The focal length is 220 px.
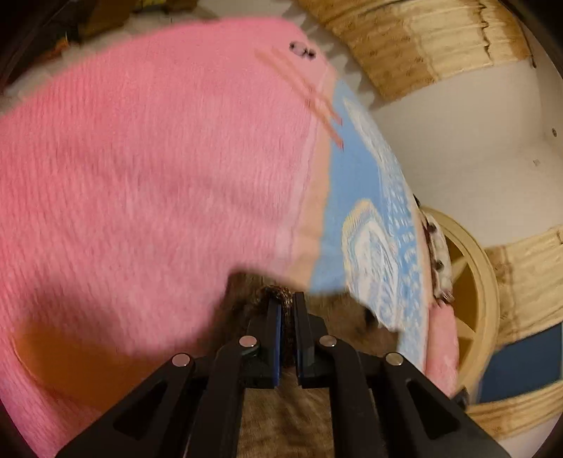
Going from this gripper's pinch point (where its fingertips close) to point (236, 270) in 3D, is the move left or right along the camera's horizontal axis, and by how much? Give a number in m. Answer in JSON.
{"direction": "left", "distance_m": 0.035}

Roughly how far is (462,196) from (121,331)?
7.852ft

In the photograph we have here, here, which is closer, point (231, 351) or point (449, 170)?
point (231, 351)

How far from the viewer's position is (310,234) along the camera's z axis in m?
0.250

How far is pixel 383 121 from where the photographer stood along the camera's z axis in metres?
1.677

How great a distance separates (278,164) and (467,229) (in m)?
1.975

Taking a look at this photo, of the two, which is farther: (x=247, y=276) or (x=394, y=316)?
(x=394, y=316)

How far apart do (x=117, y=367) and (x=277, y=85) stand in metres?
0.403

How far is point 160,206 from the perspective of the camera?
12.8 centimetres

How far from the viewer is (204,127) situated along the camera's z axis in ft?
0.556

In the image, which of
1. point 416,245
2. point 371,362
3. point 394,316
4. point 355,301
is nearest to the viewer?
point 371,362

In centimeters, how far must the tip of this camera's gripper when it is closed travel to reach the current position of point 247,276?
4.0

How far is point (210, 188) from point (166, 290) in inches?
3.37

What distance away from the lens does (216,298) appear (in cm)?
14.6

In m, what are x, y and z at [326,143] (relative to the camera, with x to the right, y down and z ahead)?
(0.080, -0.183, 0.366)

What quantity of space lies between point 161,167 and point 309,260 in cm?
17.4

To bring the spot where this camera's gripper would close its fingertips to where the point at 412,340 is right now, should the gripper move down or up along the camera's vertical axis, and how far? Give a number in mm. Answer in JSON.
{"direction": "down", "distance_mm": 290}

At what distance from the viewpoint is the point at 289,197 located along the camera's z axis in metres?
0.238

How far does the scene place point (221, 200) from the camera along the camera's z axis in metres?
0.168

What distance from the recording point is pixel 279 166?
238 millimetres

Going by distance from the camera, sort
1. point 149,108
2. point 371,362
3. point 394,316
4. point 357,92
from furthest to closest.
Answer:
point 357,92
point 394,316
point 149,108
point 371,362

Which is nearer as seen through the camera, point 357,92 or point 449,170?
point 357,92

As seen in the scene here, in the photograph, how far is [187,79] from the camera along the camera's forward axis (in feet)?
0.530

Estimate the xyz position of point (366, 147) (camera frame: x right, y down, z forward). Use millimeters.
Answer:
(265, -302, 609)

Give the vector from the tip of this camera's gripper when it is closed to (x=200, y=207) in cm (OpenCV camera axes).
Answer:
(-6.1, -6.1, 2.2)

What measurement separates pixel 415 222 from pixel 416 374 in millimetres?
1219

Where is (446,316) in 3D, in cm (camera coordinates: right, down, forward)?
(89.3, 40.7, 88.3)
